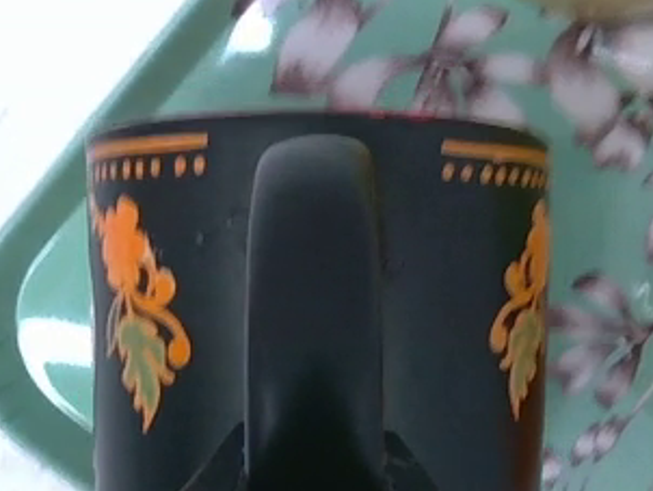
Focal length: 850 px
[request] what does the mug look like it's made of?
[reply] glazed ceramic, by the look of it
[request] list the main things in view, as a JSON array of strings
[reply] ["black mug with orange and green decoration", "green tray with floral pattern"]
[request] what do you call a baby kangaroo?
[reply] a joey
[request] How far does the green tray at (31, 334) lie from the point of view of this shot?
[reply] Approximately 10 inches.
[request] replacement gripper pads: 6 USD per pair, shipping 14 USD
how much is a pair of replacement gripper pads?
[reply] A pair of replacement gripper pads costs 6 USD.
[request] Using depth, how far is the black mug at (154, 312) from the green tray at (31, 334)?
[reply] Close to 5 inches.
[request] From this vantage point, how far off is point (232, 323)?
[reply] The depth is 6 inches.
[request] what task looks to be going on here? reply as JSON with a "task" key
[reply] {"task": "handling a mug by its handle, over or on a tray"}
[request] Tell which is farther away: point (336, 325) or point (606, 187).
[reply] Looks like point (606, 187).
